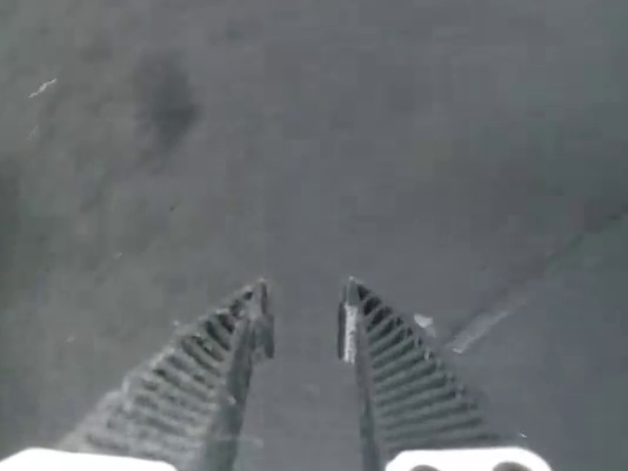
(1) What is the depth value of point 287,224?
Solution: ~0.235 m
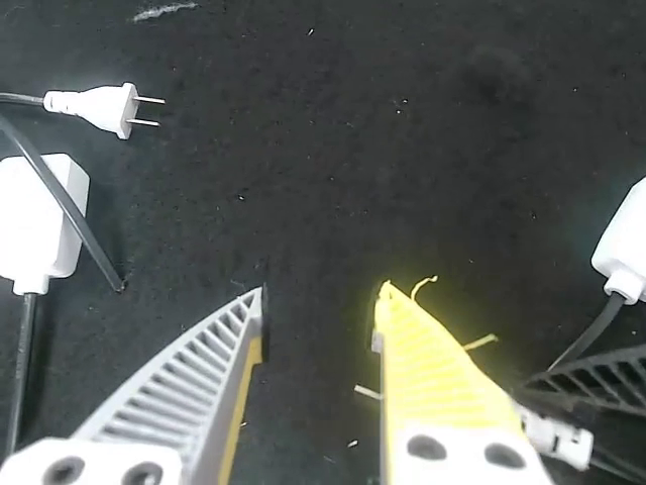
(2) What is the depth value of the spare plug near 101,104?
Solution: ~0.204 m
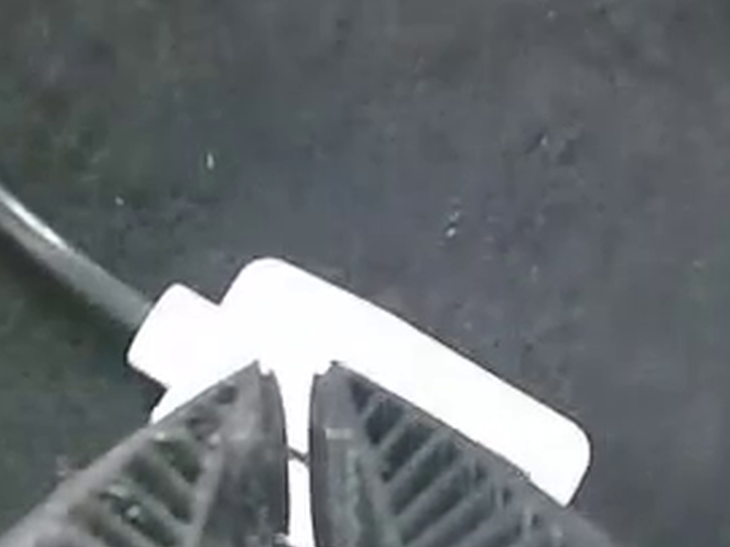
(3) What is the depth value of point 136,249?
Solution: ~0.168 m
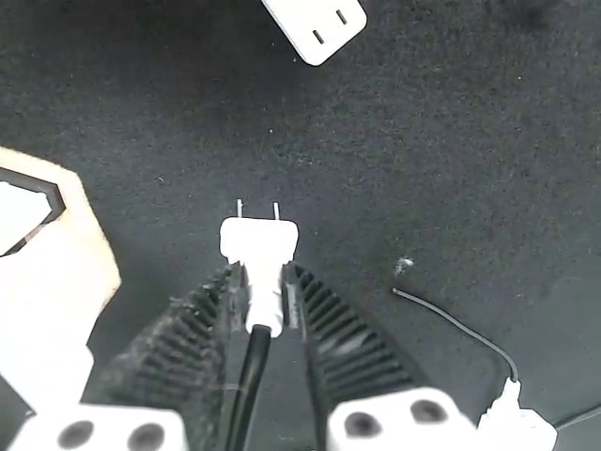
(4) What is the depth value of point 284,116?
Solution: ~0.204 m
